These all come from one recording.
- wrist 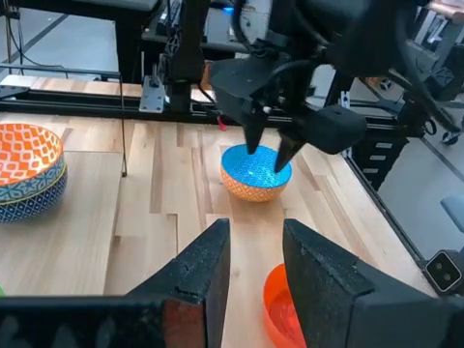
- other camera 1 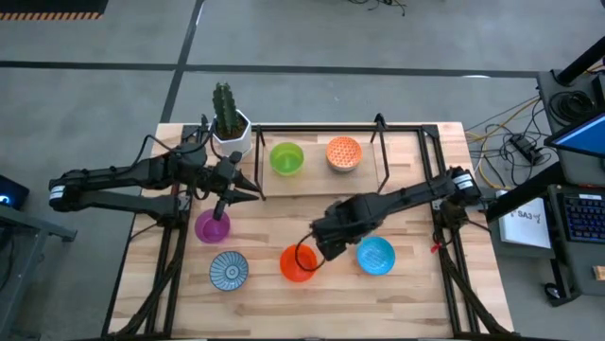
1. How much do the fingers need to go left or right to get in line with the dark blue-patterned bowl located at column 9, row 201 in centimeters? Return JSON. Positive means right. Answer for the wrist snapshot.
{"right_cm": -24.6}
